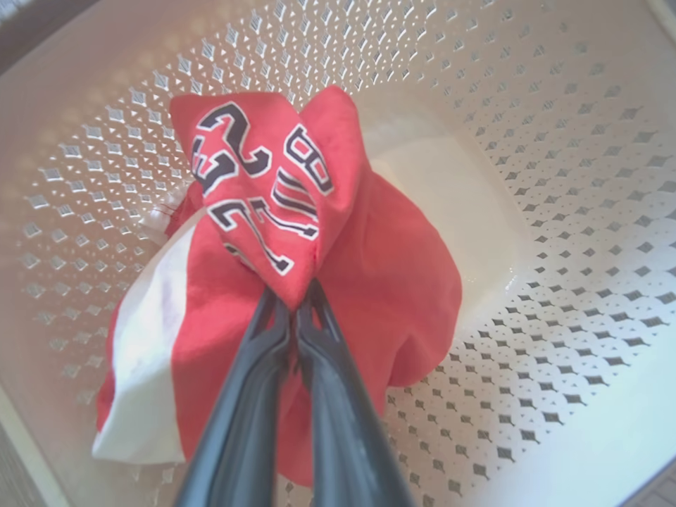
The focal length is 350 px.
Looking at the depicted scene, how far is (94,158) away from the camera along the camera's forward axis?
0.15 metres

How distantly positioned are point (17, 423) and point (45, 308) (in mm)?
50

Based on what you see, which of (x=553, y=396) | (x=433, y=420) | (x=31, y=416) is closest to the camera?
(x=31, y=416)

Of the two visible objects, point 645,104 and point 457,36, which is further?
point 457,36

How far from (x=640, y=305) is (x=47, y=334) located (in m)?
0.27

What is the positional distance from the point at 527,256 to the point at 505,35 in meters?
0.14

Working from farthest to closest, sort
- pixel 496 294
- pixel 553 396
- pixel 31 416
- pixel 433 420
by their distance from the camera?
pixel 496 294, pixel 433 420, pixel 553 396, pixel 31 416

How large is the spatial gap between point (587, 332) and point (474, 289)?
79 mm

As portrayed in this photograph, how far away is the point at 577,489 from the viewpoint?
5.12 inches

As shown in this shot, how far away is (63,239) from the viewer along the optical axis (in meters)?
0.15

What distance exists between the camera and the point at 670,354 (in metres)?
0.15

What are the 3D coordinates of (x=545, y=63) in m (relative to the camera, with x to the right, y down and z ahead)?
(0.101, -0.093, 0.171)

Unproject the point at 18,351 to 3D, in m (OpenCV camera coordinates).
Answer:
(-0.127, 0.040, 0.124)

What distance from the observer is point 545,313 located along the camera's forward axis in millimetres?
218

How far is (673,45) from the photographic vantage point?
0.13m

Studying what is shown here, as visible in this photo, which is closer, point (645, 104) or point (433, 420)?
point (645, 104)

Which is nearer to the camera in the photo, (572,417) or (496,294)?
(572,417)

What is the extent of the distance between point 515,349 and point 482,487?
86 mm

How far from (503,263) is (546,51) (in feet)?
0.46

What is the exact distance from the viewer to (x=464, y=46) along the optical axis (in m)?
0.19

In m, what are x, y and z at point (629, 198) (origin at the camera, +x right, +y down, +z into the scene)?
(0.139, -0.026, 0.173)

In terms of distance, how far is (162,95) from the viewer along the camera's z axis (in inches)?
5.78

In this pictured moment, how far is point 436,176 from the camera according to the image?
262 mm
